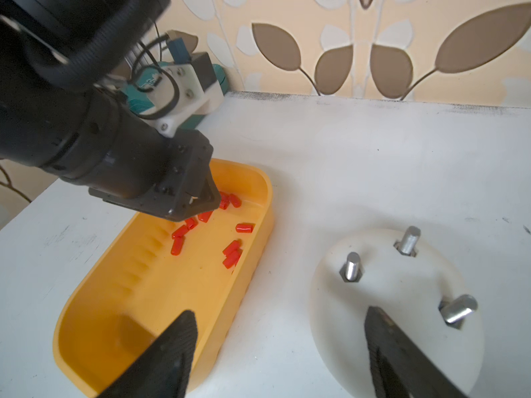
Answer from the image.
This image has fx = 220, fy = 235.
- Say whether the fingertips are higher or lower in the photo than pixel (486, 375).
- Higher
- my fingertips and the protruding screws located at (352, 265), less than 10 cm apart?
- Yep
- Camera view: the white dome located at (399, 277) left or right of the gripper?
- Right
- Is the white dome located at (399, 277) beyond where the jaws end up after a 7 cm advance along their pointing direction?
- Nope
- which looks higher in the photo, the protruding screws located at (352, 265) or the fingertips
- The protruding screws located at (352, 265)
